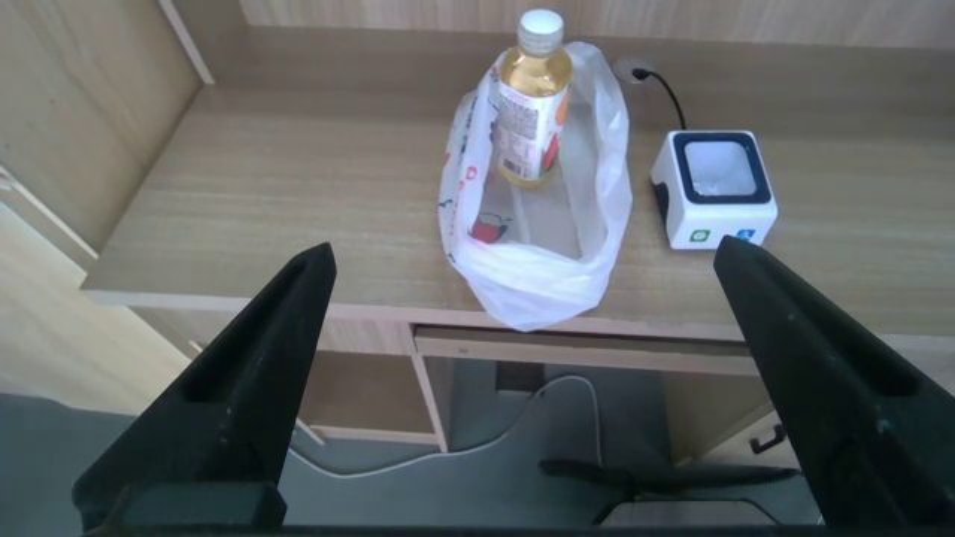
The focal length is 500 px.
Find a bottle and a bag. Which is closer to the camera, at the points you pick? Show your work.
Bottle: pixel (534, 67), depth ≈ 43.4 cm
Bag: pixel (534, 252), depth ≈ 38.1 cm
Compare the depths: 38.1 < 43.4
Closer: bag
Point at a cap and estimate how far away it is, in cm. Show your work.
Position in the image: (542, 23)
Edge pixels: (518, 32), (563, 32)
Apparent size = 563 − 518 = 45 px
Physical size ≈ 3.7 cm
Distance from the camera = focal length × physical size ÷ apparent size = 500 × 3.7 ÷ 45 = 41.1 cm
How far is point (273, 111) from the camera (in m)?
0.617
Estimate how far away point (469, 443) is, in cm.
106.0
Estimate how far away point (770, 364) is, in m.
0.106
